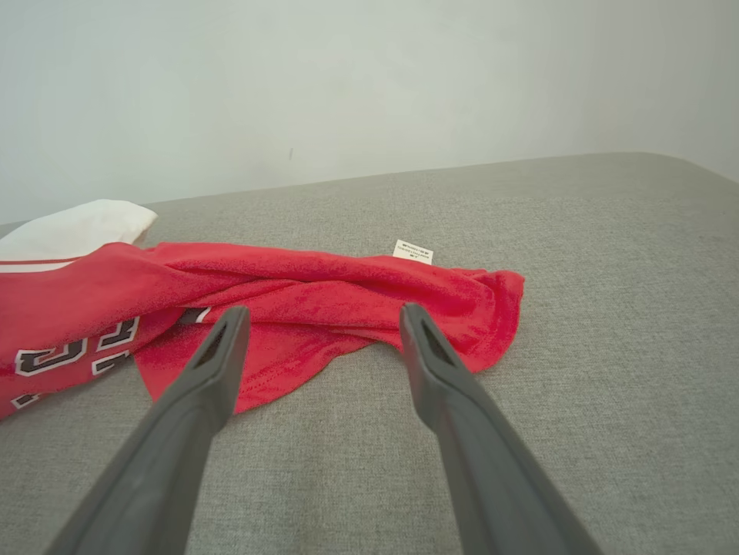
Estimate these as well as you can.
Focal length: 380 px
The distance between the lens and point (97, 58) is 0.545 m.
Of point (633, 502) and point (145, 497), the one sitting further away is point (633, 502).
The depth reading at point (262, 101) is 0.583 m.
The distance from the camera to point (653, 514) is 0.144 m.
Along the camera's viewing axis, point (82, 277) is 0.212 m out.
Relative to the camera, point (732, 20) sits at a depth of 0.537 m.
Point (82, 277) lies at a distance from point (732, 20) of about 0.823 m.
